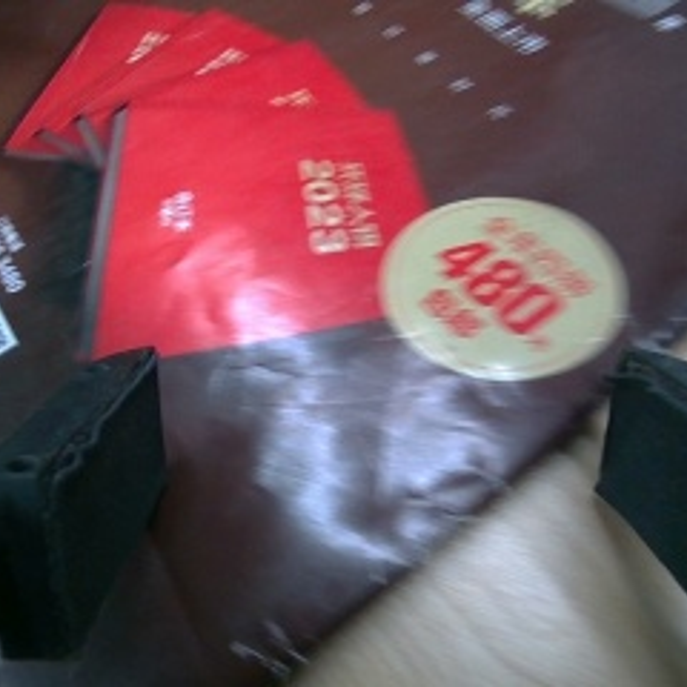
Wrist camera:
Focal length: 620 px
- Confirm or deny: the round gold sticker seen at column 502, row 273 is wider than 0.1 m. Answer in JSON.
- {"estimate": false}
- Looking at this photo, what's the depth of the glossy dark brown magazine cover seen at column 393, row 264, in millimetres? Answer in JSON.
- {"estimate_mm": 120}
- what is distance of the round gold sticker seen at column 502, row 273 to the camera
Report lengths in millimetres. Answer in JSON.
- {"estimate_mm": 117}
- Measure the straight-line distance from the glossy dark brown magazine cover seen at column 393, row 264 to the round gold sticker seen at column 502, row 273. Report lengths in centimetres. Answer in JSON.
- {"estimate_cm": 2.1}
